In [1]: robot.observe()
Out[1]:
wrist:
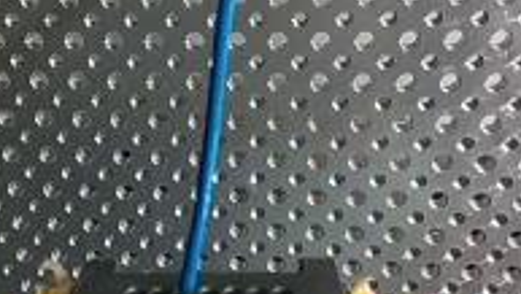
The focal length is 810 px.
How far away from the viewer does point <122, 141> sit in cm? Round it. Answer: About 41 centimeters.
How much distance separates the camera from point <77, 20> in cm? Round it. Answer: About 39 centimeters.
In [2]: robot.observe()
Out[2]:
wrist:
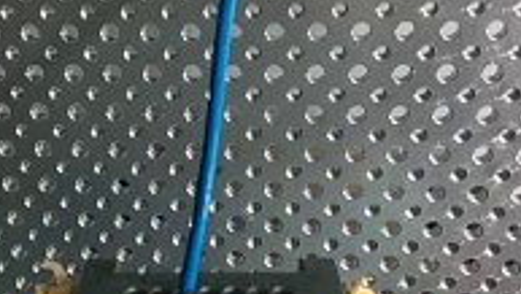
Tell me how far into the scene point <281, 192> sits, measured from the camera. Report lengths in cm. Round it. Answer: About 42 centimeters.
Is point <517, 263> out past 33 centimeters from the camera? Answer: Yes.
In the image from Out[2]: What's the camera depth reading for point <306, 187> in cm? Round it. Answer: About 42 centimeters.
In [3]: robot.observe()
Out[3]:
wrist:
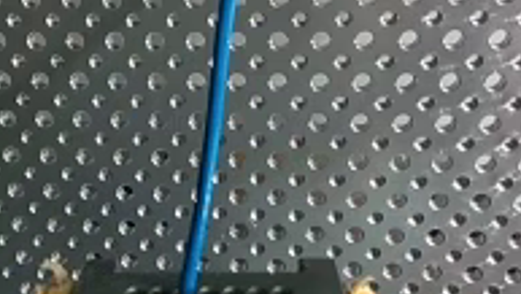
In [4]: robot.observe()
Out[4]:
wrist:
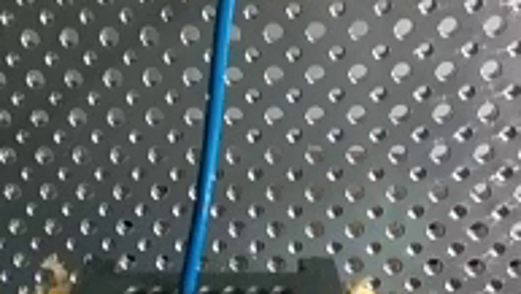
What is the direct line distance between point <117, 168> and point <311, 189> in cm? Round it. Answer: About 10 centimeters.
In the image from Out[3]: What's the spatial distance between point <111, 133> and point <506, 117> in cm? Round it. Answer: About 19 centimeters.
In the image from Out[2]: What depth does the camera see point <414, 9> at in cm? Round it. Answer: About 38 centimeters.
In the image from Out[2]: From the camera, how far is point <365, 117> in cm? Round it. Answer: About 40 centimeters.
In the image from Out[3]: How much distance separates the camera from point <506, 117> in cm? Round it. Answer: About 40 centimeters.
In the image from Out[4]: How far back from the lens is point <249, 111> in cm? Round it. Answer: About 40 centimeters.
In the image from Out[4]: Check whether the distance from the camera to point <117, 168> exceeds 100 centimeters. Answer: No.
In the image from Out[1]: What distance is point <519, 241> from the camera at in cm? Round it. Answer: About 42 centimeters.
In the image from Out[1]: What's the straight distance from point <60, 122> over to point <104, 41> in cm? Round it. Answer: About 5 centimeters.
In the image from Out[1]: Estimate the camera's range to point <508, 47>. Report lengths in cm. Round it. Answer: About 39 centimeters.
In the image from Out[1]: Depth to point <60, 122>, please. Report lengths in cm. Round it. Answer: About 41 centimeters.
